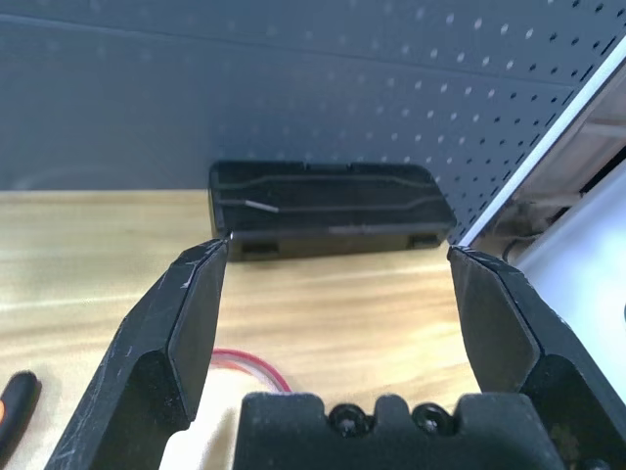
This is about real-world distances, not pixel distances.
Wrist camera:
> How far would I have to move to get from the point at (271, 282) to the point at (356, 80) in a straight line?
approximately 0.162 m
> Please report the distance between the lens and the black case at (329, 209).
approximately 0.309 m
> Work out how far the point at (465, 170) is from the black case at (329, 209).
approximately 0.173 m
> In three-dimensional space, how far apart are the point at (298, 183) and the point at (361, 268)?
approximately 0.087 m
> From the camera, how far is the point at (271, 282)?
approximately 0.292 m
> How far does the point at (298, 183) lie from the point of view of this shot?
approximately 0.321 m
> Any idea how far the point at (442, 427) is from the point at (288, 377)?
approximately 0.195 m
